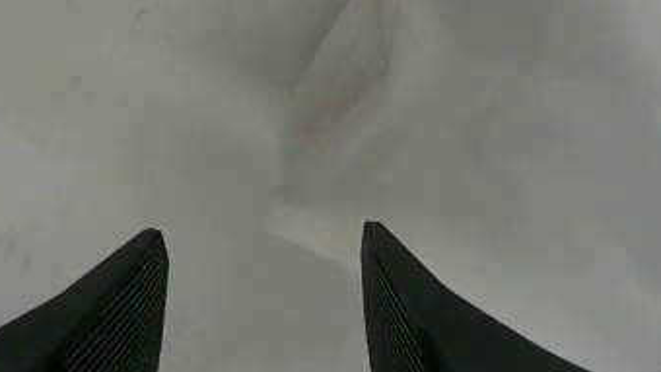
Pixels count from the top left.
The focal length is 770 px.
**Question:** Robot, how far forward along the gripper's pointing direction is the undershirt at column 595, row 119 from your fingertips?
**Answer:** 1.8 in

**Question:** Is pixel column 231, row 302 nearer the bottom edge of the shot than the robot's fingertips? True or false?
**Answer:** true

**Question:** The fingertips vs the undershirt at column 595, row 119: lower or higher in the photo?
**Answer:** lower

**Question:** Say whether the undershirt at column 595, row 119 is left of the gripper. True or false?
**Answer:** false

